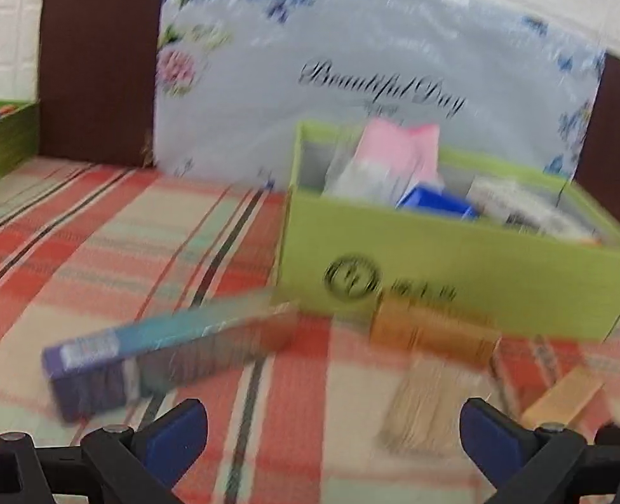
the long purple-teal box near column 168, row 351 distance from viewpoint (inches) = 8.7
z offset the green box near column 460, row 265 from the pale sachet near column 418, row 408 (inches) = 1.7
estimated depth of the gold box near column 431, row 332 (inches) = 11.1
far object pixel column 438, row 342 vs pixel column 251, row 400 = pixel column 438, row 342
